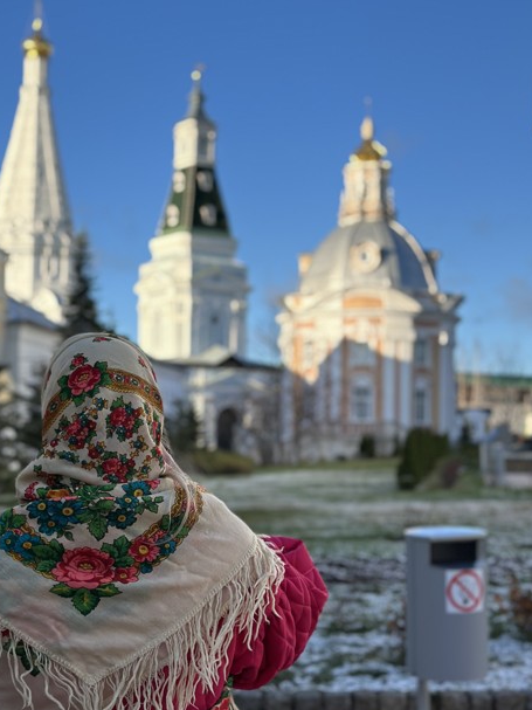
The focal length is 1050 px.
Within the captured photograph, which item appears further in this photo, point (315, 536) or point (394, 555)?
point (315, 536)

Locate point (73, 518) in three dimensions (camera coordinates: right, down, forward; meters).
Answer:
(-0.39, 0.33, 2.10)

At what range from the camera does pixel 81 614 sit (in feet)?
6.94

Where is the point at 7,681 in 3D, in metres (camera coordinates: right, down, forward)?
(-0.54, 0.68, 2.17)

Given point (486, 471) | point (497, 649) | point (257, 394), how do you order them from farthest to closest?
point (257, 394), point (486, 471), point (497, 649)

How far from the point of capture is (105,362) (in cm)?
218

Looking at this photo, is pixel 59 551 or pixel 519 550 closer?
pixel 59 551

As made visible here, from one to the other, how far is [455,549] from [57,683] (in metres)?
4.63

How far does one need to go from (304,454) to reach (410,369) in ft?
43.4

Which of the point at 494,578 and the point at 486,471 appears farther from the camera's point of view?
the point at 486,471

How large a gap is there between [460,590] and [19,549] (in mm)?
4477

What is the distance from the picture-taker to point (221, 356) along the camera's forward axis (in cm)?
7935

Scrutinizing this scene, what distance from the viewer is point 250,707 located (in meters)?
6.59

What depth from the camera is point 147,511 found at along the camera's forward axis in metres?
2.12

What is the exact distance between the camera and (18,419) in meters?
24.1

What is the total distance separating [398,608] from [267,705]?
9.76 feet

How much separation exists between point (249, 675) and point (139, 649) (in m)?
0.35

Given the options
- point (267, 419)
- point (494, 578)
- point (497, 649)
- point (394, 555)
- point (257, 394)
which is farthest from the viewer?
point (257, 394)

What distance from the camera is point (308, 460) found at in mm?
58809

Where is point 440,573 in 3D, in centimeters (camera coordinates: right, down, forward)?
(102, 129, 619)

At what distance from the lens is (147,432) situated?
2171 mm

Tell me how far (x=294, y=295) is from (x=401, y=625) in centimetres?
6428

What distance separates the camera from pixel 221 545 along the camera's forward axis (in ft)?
7.44
